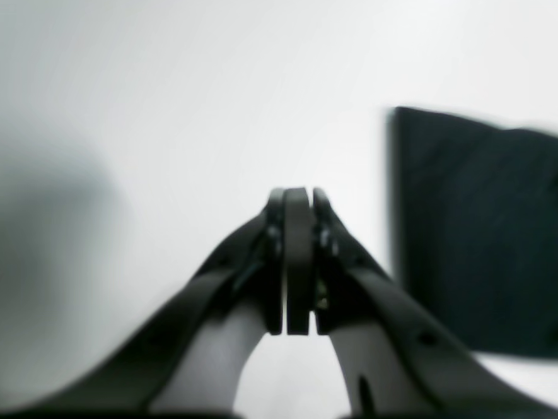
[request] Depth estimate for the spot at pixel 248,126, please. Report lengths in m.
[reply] Approximately 0.237 meters.
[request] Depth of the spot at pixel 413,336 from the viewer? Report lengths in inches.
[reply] Depth: 2.4 inches.
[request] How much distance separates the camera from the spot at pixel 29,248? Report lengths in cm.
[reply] Somewhere near 20.7 centimeters.
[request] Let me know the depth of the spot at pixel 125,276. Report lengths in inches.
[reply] Depth: 8.2 inches.
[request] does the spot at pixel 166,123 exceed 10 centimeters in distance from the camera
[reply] yes
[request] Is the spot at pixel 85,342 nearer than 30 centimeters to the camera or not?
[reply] yes
